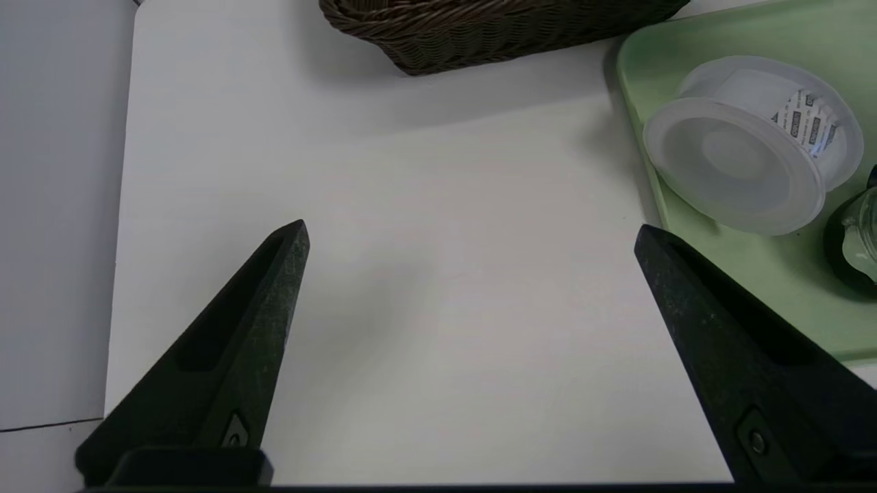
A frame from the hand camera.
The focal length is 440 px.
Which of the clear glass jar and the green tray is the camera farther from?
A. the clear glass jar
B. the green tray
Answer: B
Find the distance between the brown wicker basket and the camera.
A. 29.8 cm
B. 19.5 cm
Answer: A
